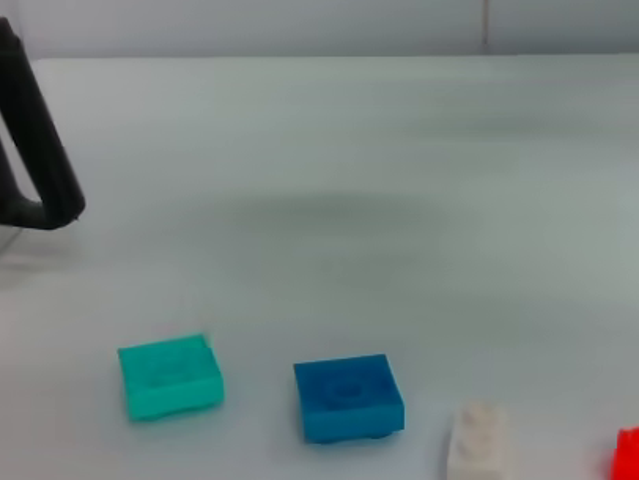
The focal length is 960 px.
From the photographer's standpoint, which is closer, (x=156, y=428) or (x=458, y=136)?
(x=156, y=428)

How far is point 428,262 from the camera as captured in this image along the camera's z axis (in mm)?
419

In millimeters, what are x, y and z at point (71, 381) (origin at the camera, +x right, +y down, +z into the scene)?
(-88, 51, 342)

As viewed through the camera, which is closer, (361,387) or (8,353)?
(361,387)

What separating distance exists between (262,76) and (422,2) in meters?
0.148

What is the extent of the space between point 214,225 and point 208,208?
2.5 centimetres

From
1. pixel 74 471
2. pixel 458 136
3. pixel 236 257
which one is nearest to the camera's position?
pixel 74 471

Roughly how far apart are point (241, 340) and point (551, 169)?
230 mm

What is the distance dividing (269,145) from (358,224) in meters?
0.134

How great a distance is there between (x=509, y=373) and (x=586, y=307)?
0.060 meters

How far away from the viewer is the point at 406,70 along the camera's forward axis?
2.372 feet

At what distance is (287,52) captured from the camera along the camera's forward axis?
79.9 centimetres

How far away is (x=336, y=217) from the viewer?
0.468 m

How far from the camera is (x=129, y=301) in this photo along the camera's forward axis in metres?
0.397

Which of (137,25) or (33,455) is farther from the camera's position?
(137,25)

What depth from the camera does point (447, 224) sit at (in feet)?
1.496

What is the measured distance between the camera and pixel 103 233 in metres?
0.465

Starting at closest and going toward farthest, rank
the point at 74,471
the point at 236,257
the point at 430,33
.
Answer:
the point at 74,471 < the point at 236,257 < the point at 430,33

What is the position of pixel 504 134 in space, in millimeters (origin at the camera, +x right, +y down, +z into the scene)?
(110, -63, 573)

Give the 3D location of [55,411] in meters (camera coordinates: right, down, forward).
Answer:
(-0.089, 0.058, 0.326)

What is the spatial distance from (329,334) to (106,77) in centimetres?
45.5

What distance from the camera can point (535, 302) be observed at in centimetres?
38.0

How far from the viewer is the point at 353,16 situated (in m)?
0.780
